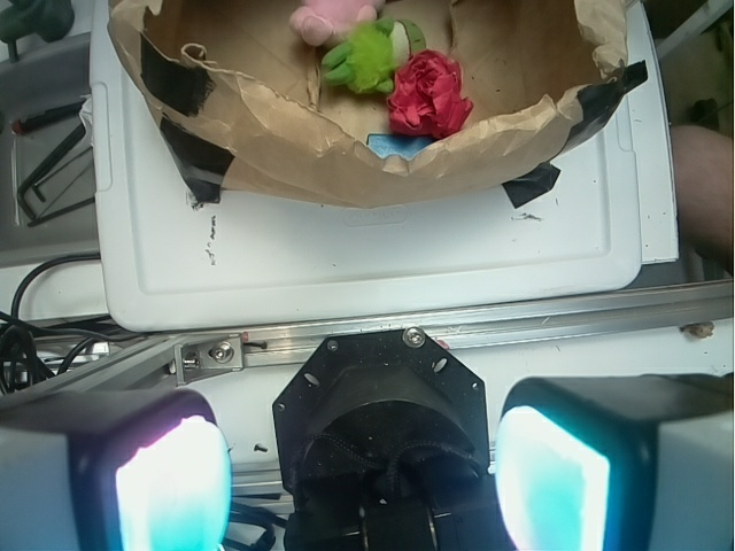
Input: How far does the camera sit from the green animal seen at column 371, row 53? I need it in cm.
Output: About 26.0 cm
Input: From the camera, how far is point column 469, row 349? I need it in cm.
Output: About 30.1 cm
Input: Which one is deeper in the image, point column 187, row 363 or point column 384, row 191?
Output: Point column 187, row 363
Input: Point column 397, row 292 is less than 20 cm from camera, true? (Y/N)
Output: N
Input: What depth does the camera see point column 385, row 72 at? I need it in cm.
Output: About 26.8 cm
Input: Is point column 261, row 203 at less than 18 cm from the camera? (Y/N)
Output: N
